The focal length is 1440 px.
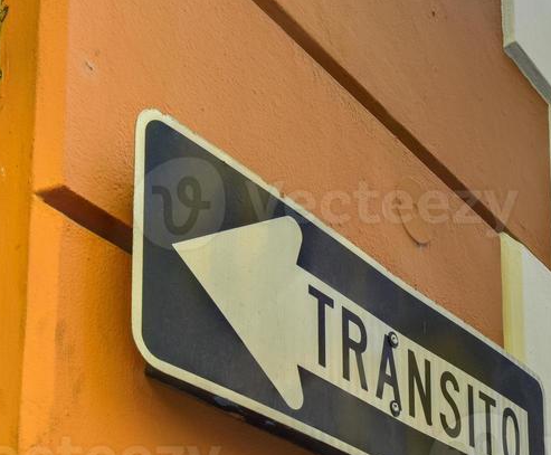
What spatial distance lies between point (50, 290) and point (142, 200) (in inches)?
7.4

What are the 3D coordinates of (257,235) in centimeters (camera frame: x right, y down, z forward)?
(-3, 1, 241)

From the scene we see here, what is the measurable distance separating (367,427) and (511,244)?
1.28 m

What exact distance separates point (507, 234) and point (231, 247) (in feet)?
5.58

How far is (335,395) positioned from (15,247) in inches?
27.8

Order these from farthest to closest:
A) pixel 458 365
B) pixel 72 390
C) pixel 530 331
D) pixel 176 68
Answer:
pixel 530 331 → pixel 458 365 → pixel 176 68 → pixel 72 390

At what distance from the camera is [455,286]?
3.49 m

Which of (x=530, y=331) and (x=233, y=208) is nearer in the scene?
(x=233, y=208)

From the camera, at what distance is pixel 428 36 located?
11.8 ft

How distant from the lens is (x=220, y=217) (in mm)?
2349

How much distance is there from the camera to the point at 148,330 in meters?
2.14

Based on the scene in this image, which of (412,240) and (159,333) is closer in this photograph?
(159,333)

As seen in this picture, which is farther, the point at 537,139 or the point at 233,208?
the point at 537,139

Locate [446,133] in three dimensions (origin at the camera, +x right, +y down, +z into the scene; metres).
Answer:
(0.43, -0.24, 3.62)

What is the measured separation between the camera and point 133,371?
7.33ft

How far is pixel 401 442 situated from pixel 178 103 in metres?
0.81

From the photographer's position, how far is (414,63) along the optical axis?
3.49 m

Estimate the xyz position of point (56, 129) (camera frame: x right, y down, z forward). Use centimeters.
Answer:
(-32, -15, 218)

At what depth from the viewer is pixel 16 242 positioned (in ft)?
7.09

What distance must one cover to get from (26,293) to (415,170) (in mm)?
1480

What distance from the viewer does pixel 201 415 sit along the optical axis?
2.37m

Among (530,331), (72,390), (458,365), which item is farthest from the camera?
(530,331)

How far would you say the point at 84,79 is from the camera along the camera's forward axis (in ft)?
7.39
